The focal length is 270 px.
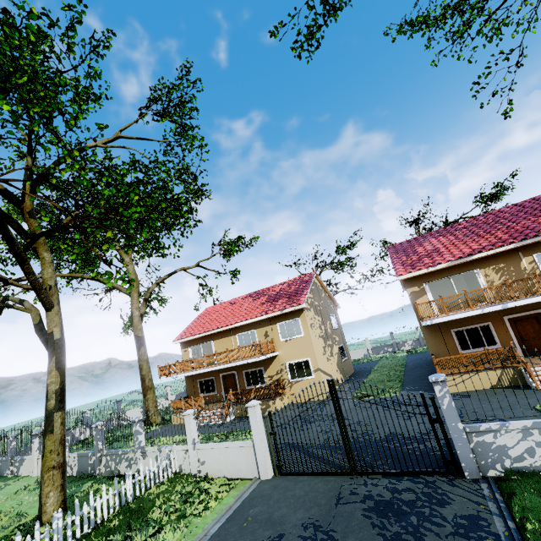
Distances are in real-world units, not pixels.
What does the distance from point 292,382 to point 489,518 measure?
15.1m

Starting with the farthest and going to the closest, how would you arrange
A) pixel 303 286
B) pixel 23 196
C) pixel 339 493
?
pixel 303 286 > pixel 23 196 > pixel 339 493

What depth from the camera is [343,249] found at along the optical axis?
4350 centimetres

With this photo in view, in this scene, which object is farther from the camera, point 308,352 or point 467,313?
point 308,352

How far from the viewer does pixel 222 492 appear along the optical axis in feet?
30.9

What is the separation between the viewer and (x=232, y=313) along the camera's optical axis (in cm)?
2486

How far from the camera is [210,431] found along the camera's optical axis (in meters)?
17.5

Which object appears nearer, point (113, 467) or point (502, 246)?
point (113, 467)

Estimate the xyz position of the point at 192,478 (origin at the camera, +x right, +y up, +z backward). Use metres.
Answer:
(-3.10, -8.22, -10.72)

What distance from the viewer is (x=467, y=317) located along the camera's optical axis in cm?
1580

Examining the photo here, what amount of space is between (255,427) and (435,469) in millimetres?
5706

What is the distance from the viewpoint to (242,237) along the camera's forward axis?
40469 mm

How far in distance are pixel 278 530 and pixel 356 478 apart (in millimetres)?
2841

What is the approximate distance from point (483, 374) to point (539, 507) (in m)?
9.83

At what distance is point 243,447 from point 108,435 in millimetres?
20689

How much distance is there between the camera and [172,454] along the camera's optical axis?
1148 centimetres

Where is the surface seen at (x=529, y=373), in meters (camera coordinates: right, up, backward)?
(11.67, -4.63, -12.19)

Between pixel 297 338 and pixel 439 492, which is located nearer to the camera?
pixel 439 492

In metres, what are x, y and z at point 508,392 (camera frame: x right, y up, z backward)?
(10.82, -5.56, -12.30)

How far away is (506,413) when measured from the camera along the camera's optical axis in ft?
33.7

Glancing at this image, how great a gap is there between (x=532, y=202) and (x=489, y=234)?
4.88 m

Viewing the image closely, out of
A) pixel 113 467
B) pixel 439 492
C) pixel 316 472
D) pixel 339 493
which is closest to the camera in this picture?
pixel 439 492

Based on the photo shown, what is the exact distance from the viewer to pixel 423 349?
102 feet
